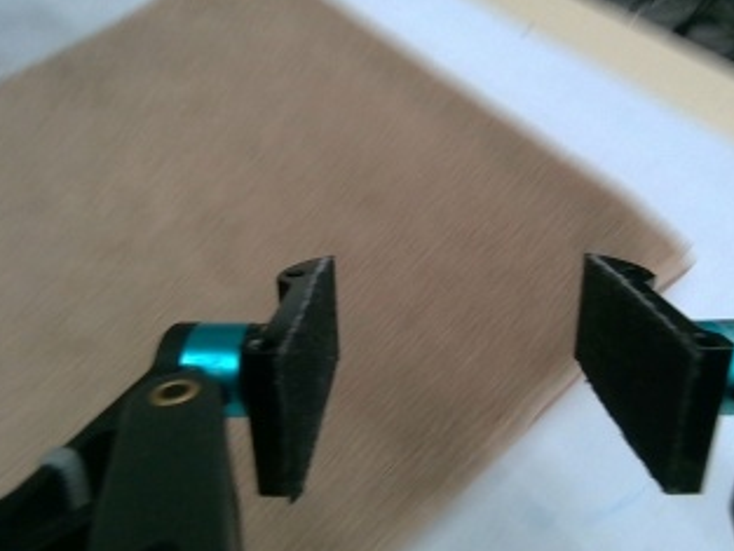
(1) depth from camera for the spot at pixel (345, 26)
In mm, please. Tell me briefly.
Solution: About 320 millimetres.
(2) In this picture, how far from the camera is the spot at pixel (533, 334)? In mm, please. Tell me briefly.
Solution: Looks like 199 millimetres.
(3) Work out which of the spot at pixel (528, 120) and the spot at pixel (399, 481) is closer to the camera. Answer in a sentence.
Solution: Pretty sure it's the spot at pixel (399, 481).
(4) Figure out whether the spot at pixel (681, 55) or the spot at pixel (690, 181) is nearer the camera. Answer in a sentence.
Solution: The spot at pixel (690, 181) is closer.
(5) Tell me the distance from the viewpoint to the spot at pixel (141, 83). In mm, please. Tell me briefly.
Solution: About 313 millimetres from the camera.
